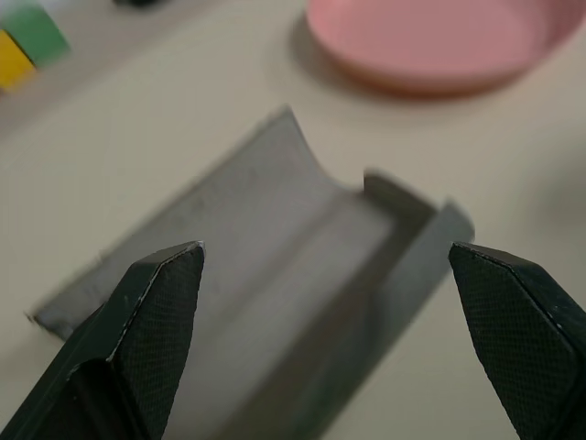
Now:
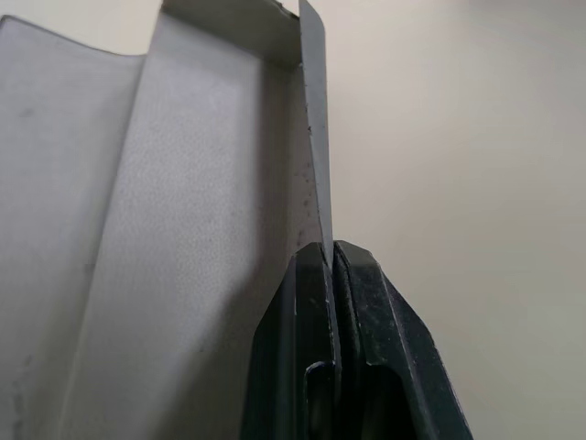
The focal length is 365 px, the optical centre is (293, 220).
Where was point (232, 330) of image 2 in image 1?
out of view
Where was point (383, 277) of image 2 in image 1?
on the gripper
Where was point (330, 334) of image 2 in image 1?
on the gripper
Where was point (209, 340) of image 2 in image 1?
out of view
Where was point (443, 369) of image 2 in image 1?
on the gripper
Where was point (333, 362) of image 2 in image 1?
on the gripper
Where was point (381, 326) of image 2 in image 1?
on the gripper
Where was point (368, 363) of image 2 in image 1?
on the gripper
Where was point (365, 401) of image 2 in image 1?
out of view
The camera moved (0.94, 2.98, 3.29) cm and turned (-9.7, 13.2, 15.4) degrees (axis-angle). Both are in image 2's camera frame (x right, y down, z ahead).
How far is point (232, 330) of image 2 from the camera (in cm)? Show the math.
In image 1: out of view, so can't triangulate
Depth by eye ≈ 9.0 cm
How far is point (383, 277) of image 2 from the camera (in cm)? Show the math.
In image 1: it moves with the camera, so can't triangulate
Depth by eye ≈ 7.4 cm
